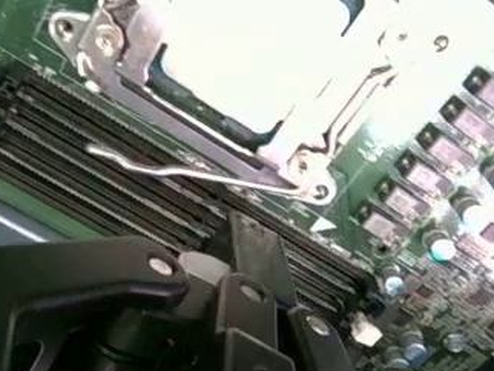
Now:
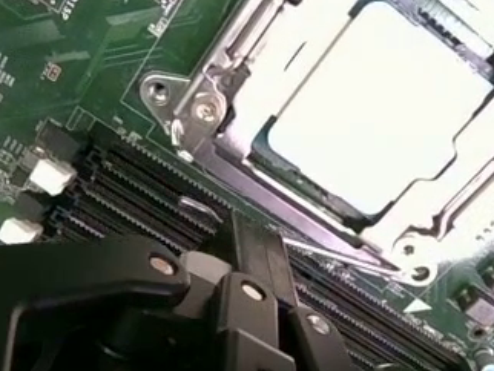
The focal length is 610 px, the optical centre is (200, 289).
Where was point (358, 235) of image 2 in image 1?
[255, 154]
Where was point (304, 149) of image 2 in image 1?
[198, 75]
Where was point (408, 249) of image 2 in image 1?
[303, 166]
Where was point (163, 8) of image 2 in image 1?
out of view
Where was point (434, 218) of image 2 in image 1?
[324, 136]
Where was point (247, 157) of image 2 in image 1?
[146, 84]
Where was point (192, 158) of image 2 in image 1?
[100, 89]
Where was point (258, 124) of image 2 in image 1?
[152, 52]
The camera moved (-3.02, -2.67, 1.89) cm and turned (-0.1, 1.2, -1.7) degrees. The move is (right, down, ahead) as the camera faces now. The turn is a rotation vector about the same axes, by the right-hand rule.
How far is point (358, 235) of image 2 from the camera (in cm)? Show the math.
Same point in image 1: (255, 154)
Lens distortion: small
Corrected for the turn = (255, 154) rotated by (0.1, -1.2, 1.7) degrees = (246, 155)
Parallax in x = 246 − 358 = -112 px
Pixels from centre = 246 − 200 = 46 px
Depth = (focal length × move right − pixels from centre × move ahead) ÷ parallax = (610 × (-3.02) − 46 × 1.89) ÷ (-112) = (-1842.2 − 86.94) ÷ (-112) = -1929.14 ÷ (-112) = 17.2 cm
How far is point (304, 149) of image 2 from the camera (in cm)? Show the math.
Same point in image 1: (198, 75)
Lens distortion: small
Corrected for the turn = (198, 75) rotated by (0.1, -1.2, 1.7) degrees = (192, 74)
Parallax in x = 192 − 304 = -112 px
Pixels from centre = 192 − 200 = -8 px
Depth = (focal length × move right − pixels from centre × move ahead) ÷ parallax = (610 × (-3.02) − (-8) × 1.89) ÷ (-112) = (-1842.2 − (-15.12)) ÷ (-112) = -1827.08 ÷ (-112) = 16.3 cm
